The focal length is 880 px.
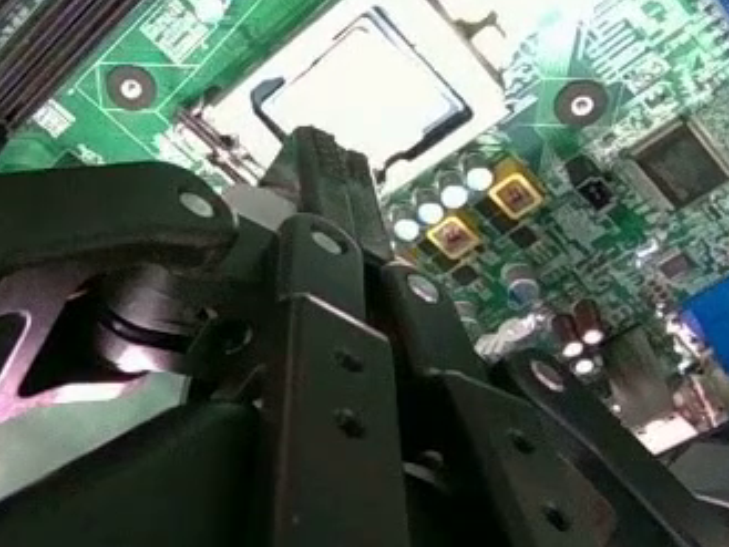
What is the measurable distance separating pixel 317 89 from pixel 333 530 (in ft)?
0.473

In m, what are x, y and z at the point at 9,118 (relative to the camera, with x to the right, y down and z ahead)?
(-0.086, -0.038, 0.204)

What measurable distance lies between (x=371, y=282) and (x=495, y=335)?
5.06 inches

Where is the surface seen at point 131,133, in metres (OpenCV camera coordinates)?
(-0.058, -0.035, 0.213)

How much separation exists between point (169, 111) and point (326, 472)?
15.0 cm

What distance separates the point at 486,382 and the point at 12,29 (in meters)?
0.141

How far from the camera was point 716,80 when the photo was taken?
21.0 cm

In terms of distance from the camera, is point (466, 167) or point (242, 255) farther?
point (466, 167)

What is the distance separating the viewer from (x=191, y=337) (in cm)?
11.4

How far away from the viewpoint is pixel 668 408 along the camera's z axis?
22.9 centimetres

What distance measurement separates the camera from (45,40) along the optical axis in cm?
19.4

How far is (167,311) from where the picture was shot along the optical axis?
0.111 m

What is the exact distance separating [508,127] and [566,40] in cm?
2.4

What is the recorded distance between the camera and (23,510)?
66mm

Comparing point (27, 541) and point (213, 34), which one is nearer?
point (27, 541)

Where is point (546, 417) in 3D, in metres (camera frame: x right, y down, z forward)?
(0.023, 0.019, 0.119)

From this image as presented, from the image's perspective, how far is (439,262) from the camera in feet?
0.783

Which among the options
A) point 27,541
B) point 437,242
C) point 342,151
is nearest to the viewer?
point 27,541

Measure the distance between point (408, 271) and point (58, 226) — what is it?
0.193ft

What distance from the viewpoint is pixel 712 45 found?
0.205 meters

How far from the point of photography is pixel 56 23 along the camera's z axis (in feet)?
0.627

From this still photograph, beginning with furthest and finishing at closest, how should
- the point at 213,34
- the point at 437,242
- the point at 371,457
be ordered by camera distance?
the point at 437,242, the point at 213,34, the point at 371,457
